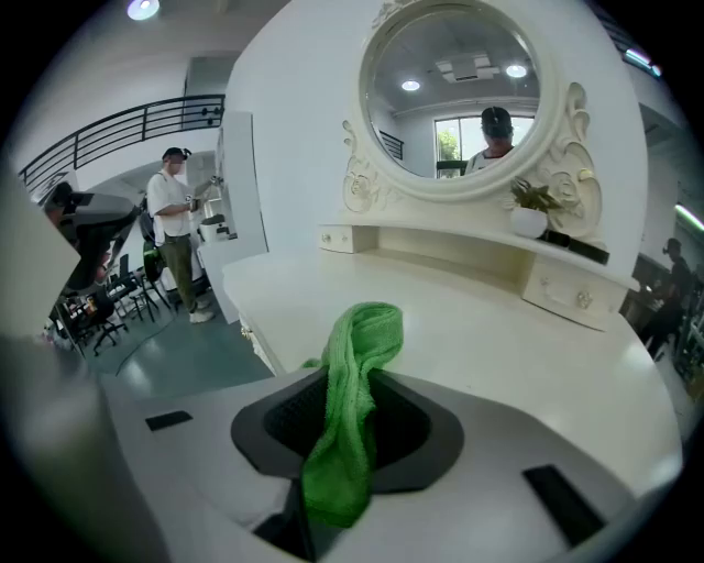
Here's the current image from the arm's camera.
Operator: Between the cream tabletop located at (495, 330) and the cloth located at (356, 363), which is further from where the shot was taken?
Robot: The cream tabletop.
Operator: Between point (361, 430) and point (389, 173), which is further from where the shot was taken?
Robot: Point (389, 173).
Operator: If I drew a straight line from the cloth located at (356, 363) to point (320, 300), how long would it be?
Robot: Roughly 0.144 metres.
